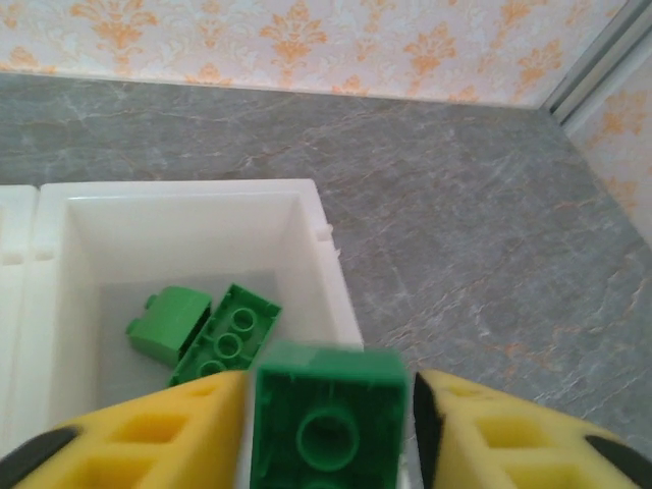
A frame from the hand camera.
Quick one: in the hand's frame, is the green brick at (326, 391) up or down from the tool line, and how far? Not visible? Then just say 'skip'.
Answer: 12 millimeters up
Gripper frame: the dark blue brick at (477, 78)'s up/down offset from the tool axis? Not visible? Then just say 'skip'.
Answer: skip
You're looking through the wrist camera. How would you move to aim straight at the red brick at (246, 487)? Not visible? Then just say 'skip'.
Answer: skip
